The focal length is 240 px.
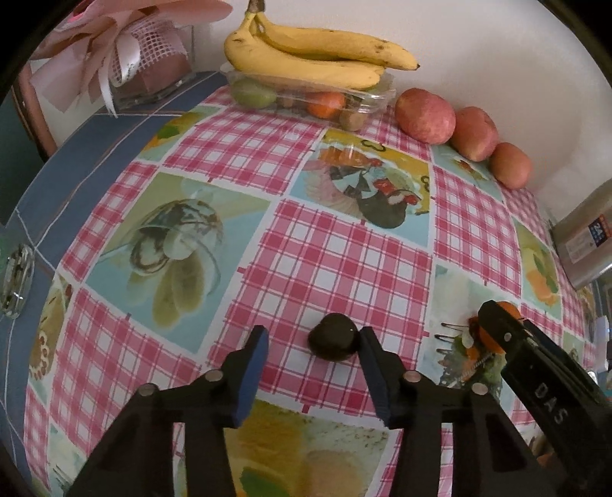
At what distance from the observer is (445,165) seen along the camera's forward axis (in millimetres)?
224

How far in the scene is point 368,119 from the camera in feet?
0.70

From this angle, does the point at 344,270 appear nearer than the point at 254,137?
Yes

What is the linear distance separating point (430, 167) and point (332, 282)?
0.586 feet

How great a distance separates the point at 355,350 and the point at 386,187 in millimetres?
138

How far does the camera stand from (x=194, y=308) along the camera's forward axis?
0.13 m

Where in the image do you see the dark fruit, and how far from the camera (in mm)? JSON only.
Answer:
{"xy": [333, 342], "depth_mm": 116}

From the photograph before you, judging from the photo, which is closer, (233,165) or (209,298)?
(209,298)

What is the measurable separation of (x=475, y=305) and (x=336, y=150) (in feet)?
0.60

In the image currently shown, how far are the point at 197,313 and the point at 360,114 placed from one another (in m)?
0.23

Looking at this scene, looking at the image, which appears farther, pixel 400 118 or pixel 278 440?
pixel 400 118

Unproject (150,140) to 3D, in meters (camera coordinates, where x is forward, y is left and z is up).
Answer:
(0.184, 0.175, 0.141)

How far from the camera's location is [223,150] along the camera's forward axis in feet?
0.60

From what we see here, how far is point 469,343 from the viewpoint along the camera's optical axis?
143 mm

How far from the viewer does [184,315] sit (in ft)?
0.41

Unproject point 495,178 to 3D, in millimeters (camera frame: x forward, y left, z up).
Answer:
(247, -274, 134)

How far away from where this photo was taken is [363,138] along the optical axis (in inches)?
8.59

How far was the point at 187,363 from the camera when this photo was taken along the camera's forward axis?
114 millimetres
